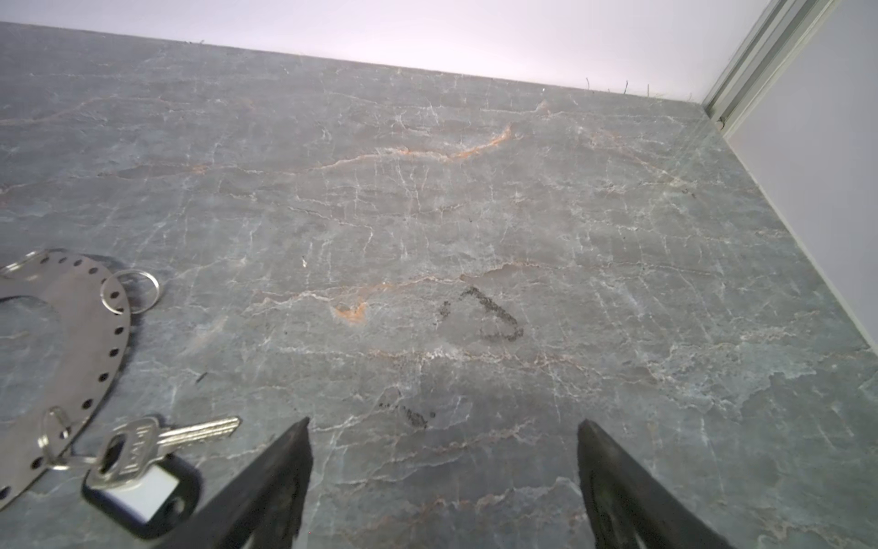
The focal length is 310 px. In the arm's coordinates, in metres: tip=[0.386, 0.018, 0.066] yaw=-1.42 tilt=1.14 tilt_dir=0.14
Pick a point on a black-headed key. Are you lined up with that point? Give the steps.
Black-headed key: at (142, 492)
Going straight down, the gripper lands at: (437, 466)
Gap right in the image ≈ -0.123 m
Gap up in the image ≈ -0.008 m
Image right, in the arm's axes = (cos(yaw), sin(yaw)) = (cos(-1.42), sin(-1.42)) = (0.150, -0.989)
Image up, in the arm's axes = (-sin(yaw), cos(yaw)) = (0.989, 0.150)
Move = gap right * image right + gap up * image up = -0.123 * (0.150, -0.989) + (-0.008) * (0.989, 0.150) = (-0.026, 0.120) m
Target = tip + move = (0.386, 0.018) + (-0.026, 0.120) = (0.360, 0.138) m
Length of the move = sqrt((-0.026)^2 + 0.120^2) = 0.123 m
Lined up (within 0.02 m)? 0.123 >= 0.02, so no
